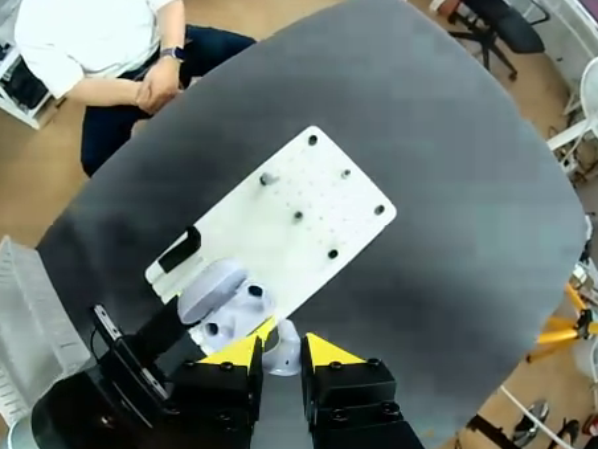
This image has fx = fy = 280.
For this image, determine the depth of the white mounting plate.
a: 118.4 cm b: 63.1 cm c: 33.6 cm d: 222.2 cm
c
